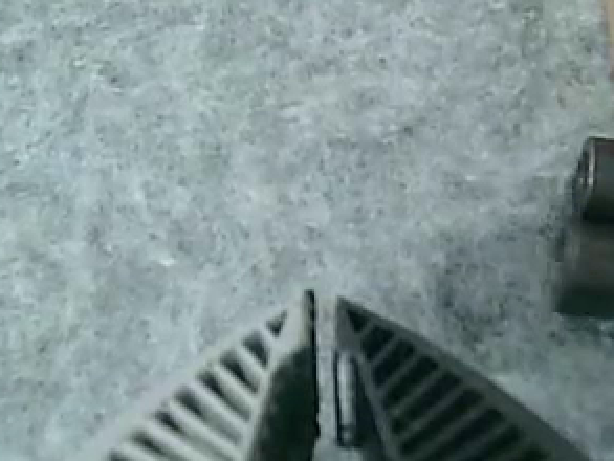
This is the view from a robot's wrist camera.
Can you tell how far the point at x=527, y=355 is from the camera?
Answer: about 16.7 cm
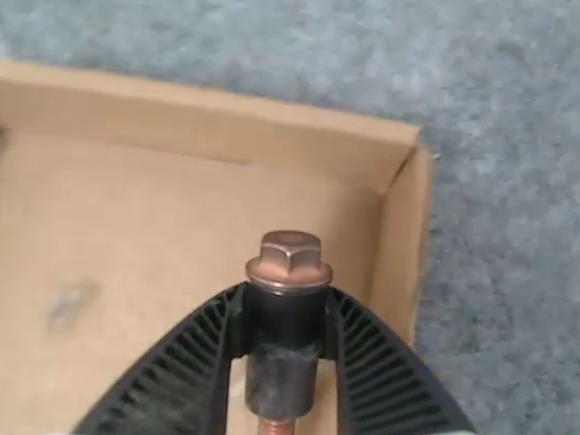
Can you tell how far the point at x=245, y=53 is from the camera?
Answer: about 19.7 cm
